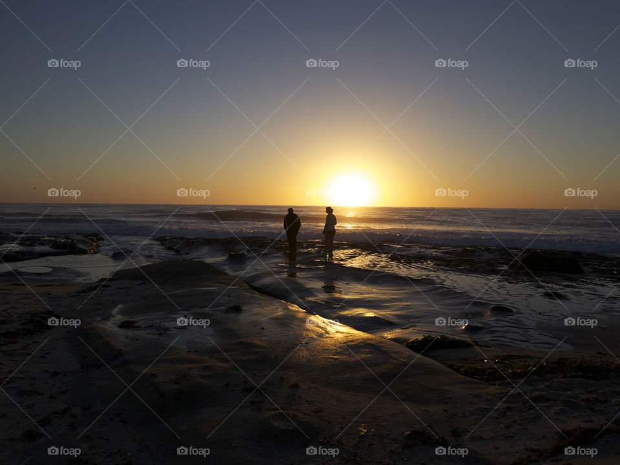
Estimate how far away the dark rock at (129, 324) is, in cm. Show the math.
Endpoints: (117, 326), (138, 326)
Real span ≈ 37.4 cm
Span in pixels = 138 - 117 = 21 px
Focal length ≈ 380 px
Depth = focal length · real span / span in pixels = 380 · 37.4 / 21 = 676.8 cm
